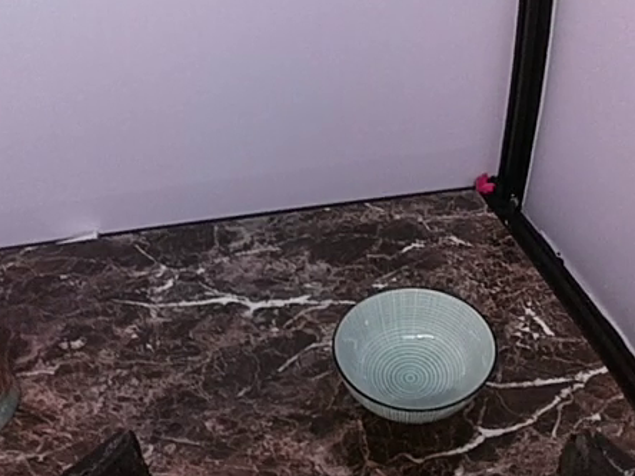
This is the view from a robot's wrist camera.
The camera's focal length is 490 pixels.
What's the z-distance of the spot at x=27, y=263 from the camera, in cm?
About 51.3 centimeters.
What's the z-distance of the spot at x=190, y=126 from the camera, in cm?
About 52.7 centimeters.
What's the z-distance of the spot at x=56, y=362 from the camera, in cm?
About 39.5 centimeters.
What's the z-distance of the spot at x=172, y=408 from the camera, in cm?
About 35.7 centimeters.
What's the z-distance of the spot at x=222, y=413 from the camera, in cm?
About 35.2 centimeters.
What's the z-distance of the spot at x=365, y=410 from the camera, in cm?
About 34.8 centimeters.
